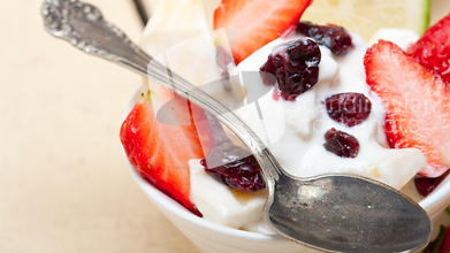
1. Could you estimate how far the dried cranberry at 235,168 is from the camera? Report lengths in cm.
23.2
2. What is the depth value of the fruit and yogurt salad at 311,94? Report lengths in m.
0.244
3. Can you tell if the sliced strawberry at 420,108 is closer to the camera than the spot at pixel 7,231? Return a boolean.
True
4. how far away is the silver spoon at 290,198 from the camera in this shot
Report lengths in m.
0.229
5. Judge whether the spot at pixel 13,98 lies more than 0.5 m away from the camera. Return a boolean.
False
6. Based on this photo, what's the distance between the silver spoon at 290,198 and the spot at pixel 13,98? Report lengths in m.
0.164
